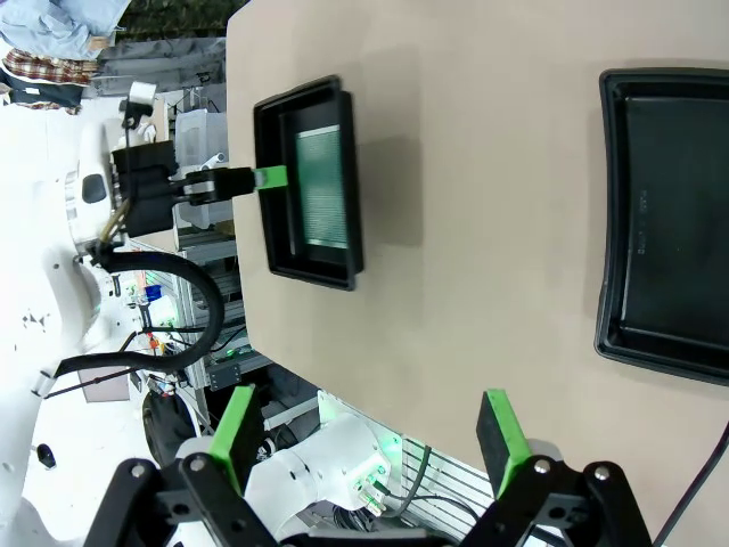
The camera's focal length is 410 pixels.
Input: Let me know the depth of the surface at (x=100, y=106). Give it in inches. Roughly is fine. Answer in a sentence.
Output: Its depth is about 93 inches.
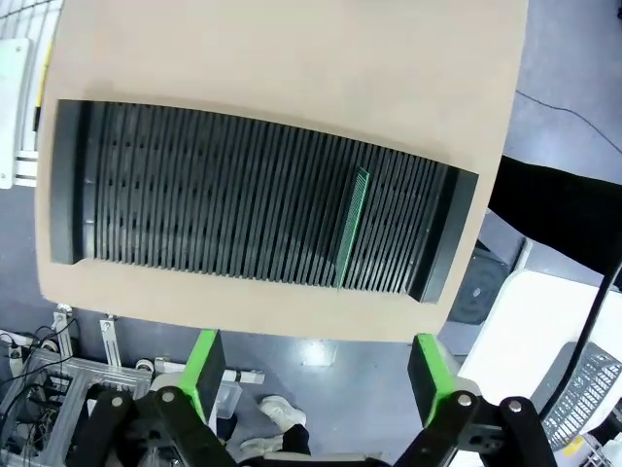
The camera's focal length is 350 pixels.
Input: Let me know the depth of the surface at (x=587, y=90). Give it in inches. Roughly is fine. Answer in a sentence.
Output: Its depth is about 56 inches.
